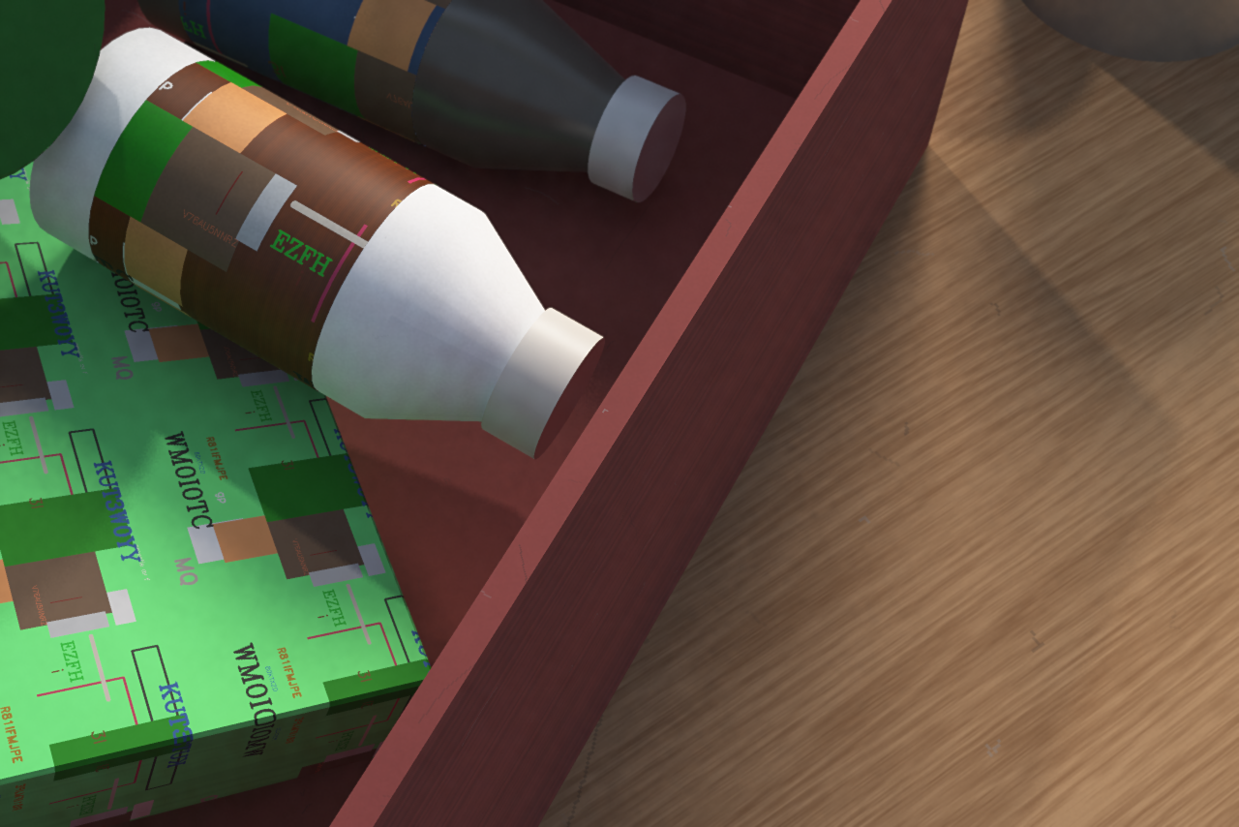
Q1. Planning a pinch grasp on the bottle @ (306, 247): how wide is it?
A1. 5.0 cm

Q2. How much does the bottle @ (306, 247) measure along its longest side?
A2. 11.9 cm

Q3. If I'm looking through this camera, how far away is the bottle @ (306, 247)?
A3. 31.2 cm

